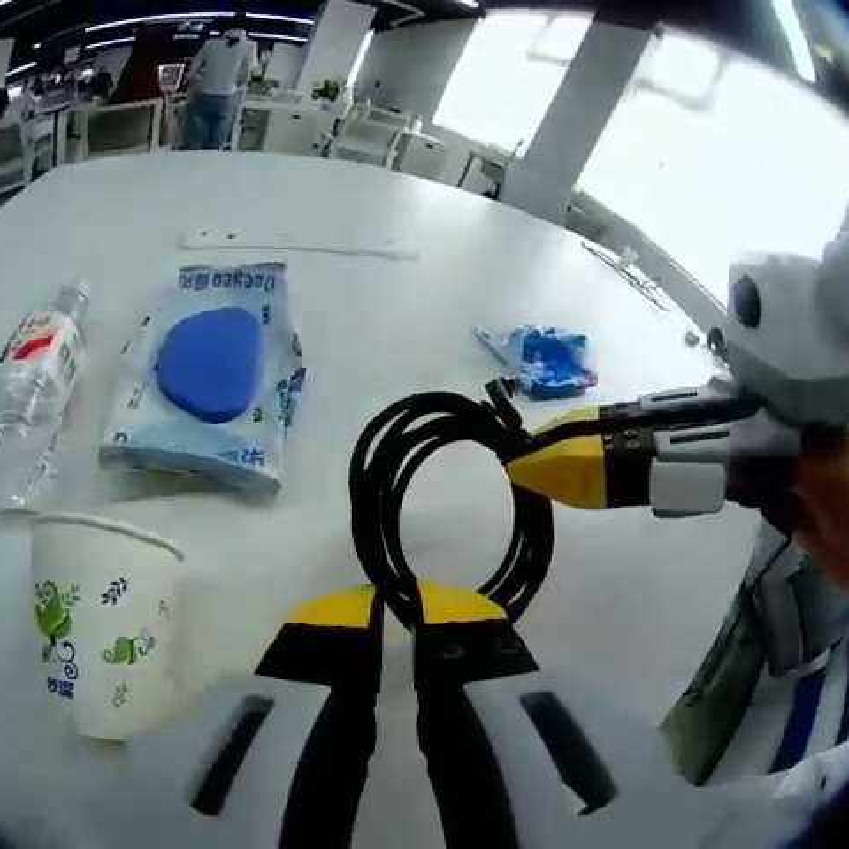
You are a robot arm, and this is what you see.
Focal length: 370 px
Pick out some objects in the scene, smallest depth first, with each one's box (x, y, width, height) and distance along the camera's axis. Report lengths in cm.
1. blue wet wipes pack: [99, 262, 205, 231]; 22.2 cm
2. blue plastic wrapper: [476, 325, 122, 75]; 37.8 cm
3. office chair: [329, 106, 81, 62]; 223.9 cm

